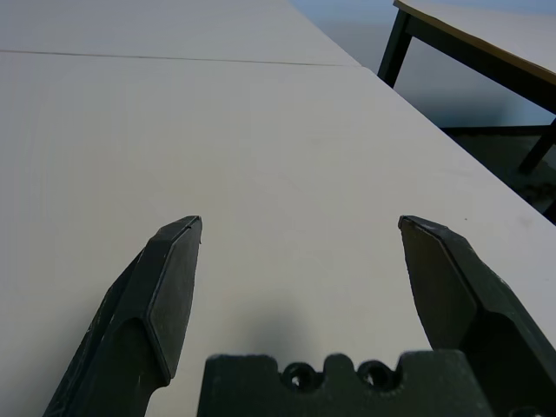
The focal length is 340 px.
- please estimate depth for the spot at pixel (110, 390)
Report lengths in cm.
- 6.6 cm
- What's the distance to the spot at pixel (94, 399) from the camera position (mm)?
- 61 mm
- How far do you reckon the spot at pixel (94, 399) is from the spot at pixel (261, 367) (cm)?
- 3.0 cm
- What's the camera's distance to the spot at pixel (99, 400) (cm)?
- 6.2 cm
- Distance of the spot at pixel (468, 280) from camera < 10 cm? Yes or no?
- yes
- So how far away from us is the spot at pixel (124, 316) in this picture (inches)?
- 2.8 in
